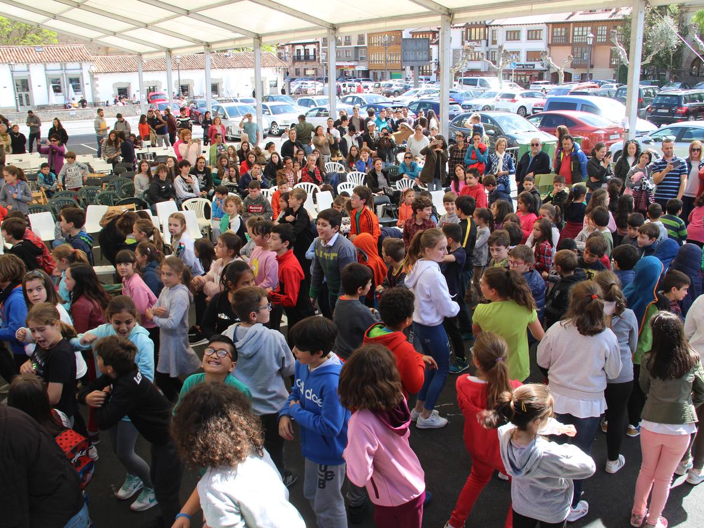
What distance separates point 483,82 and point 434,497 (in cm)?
4186

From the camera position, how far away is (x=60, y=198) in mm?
8995

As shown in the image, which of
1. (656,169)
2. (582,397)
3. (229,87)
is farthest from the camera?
(229,87)

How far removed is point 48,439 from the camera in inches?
97.2

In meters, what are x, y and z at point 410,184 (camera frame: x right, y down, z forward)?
(1.01, -1.37, 9.79)

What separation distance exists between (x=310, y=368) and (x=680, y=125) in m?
12.6

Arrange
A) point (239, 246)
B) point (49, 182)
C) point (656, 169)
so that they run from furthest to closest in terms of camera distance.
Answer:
point (49, 182), point (656, 169), point (239, 246)

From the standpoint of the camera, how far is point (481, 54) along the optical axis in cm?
6723

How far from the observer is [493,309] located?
358 cm

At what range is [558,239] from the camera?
586 centimetres

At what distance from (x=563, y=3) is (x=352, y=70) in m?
69.8

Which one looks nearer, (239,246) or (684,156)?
(239,246)

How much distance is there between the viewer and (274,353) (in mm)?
3261

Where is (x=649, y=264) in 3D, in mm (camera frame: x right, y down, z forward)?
(2218, 7, 4190)

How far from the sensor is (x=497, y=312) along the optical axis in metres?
3.56

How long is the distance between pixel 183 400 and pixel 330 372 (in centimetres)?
78

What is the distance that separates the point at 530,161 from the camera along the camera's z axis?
912 centimetres

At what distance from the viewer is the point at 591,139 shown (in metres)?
14.6

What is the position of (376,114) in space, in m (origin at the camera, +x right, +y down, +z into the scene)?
(1.05, -6.43, 24.44)

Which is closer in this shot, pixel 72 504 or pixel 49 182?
pixel 72 504

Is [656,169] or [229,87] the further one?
[229,87]

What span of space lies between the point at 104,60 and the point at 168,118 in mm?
39933

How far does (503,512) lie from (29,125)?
63.1ft
